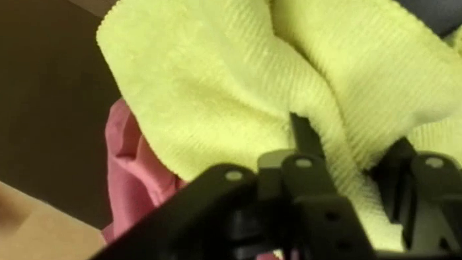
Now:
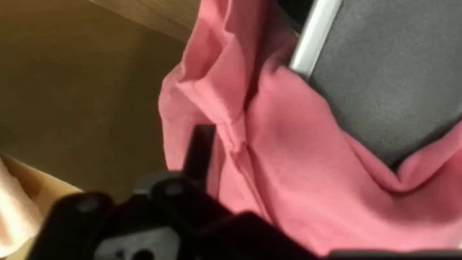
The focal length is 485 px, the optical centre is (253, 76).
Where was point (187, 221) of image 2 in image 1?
on the gripper
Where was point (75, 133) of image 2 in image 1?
[24, 137]
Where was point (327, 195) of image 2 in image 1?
hidden
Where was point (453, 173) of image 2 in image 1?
hidden
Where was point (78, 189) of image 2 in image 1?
[25, 195]
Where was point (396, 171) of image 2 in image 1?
hidden
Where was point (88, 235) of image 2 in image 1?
on the gripper
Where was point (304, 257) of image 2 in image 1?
on the gripper
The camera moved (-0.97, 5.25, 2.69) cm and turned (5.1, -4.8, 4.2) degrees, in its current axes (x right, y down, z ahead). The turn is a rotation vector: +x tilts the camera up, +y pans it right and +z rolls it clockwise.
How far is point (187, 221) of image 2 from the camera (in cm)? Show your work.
In image 1: it moves with the camera, so can't triangulate
Depth by eye: about 10.2 cm
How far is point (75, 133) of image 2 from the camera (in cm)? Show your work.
In image 1: (24, 137)
Lens distortion: small
Corrected for the turn = (24, 137) rotated by (-5.1, 4.8, -4.2) degrees = (75, 193)
Parallax in y = 193 - 133 = 60 px
Pixels from centre = 193 - 76 = 117 px
Depth = (focal length * move down - pixels from centre * move ahead) / parallax = (485 * 5.25 - 117 * 2.69) / 60 = (2546.25 - 314.73) / 60 = 2231.52 / 60 = 37.2 cm
